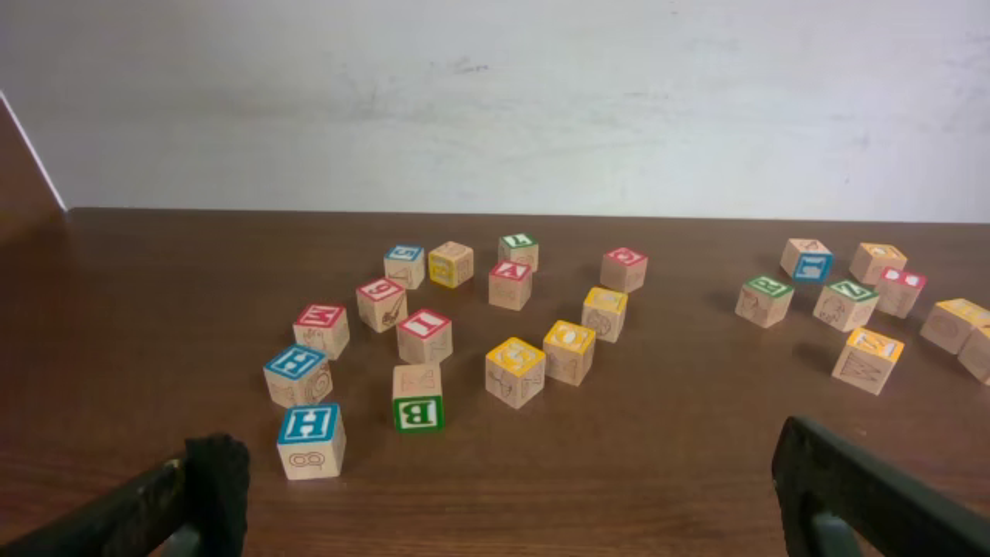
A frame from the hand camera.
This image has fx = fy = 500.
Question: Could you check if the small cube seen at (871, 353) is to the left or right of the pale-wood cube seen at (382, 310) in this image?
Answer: Right.

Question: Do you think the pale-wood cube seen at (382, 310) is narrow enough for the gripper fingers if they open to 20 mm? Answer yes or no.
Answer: No.

